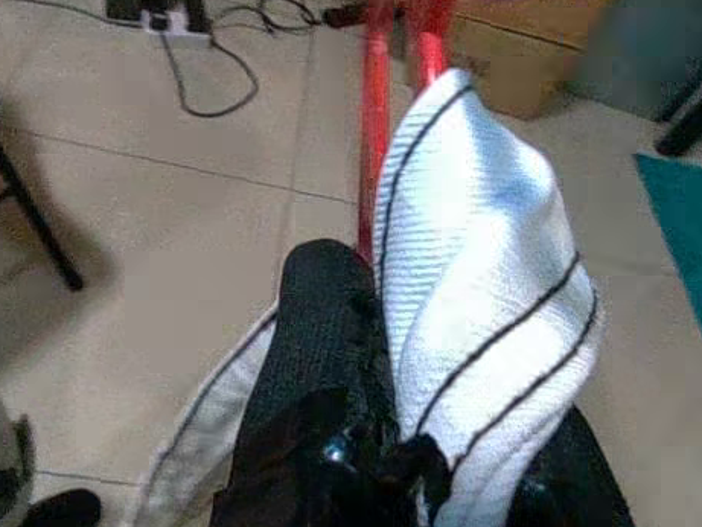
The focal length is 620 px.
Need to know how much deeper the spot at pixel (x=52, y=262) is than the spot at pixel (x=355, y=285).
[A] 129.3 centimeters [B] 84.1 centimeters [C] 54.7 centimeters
[B]
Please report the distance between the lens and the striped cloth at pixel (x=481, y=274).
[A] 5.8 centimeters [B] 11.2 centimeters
[A]
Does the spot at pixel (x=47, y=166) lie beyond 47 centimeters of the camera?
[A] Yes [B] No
[A]
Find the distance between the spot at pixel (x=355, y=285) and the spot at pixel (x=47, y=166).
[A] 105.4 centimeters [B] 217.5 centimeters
[A]
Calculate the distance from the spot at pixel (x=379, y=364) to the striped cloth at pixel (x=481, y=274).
1.5 centimeters
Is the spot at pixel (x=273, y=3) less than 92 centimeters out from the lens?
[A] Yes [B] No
[B]
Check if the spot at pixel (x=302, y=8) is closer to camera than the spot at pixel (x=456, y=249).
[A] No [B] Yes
[A]
